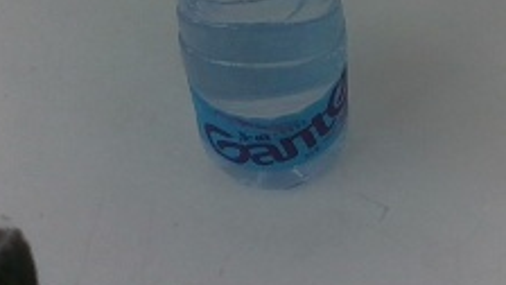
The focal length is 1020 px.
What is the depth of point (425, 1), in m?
0.518
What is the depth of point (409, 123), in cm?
47.1
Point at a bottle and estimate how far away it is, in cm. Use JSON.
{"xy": [260, 12], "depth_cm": 35.9}
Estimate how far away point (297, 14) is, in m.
0.366
